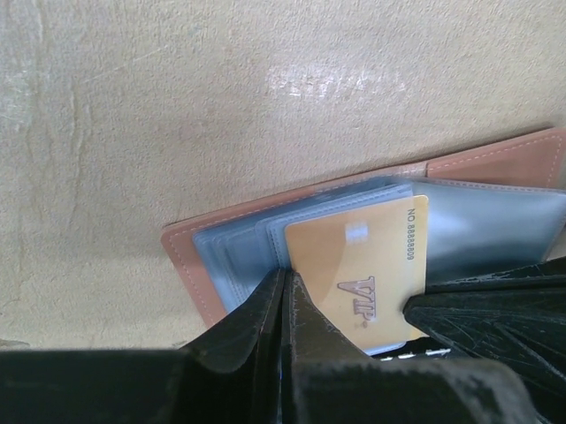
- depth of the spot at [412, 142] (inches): 5.4
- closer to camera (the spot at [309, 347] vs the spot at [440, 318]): spot at [309, 347]
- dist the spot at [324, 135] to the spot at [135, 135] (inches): 2.3
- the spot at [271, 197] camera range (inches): 5.5
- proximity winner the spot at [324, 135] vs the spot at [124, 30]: spot at [124, 30]
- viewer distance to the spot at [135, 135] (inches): 4.6
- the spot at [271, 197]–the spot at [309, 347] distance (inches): 2.9
